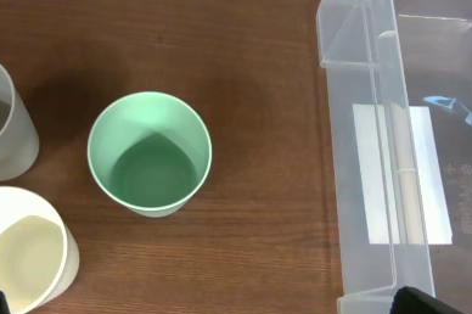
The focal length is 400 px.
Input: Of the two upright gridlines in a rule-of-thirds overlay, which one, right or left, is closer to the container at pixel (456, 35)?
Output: right
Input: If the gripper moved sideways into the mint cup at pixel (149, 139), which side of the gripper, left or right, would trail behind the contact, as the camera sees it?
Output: right
